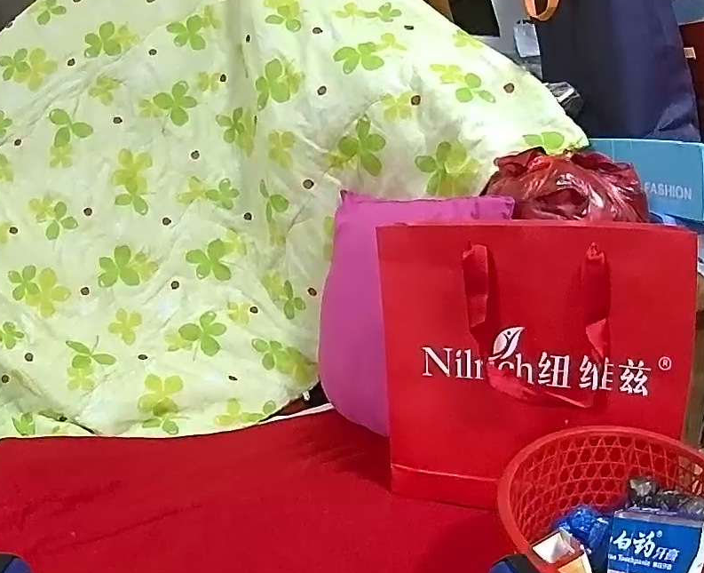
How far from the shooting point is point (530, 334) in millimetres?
558

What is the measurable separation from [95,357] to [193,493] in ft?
1.48

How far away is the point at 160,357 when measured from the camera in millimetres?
1077

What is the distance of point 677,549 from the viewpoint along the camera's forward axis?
1.120 ft

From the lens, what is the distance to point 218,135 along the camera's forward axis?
46.64 inches

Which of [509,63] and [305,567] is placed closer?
[305,567]

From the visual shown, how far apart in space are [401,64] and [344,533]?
74.9 centimetres

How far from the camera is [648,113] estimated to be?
764 mm

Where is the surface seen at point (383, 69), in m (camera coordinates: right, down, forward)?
(0.065, -0.380, 0.902)

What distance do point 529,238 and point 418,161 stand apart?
0.39 m

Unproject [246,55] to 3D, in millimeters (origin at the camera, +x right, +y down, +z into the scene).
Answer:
(-199, -497, 1068)

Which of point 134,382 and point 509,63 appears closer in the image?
point 509,63

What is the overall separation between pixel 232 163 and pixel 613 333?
36.03 inches

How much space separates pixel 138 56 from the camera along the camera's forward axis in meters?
1.12

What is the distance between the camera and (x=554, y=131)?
0.81m

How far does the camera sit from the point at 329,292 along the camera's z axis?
0.90 metres

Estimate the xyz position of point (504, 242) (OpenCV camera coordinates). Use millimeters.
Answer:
(157, -49, 547)

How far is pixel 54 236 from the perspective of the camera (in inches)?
41.99

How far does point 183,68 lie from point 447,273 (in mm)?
894

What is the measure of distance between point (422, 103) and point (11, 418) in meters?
1.06

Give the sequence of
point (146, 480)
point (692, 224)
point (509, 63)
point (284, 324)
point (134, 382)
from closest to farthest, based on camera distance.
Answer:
1. point (692, 224)
2. point (146, 480)
3. point (509, 63)
4. point (134, 382)
5. point (284, 324)

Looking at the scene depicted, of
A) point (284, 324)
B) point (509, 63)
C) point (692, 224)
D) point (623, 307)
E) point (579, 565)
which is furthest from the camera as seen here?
point (284, 324)

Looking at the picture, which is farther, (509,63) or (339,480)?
(509,63)
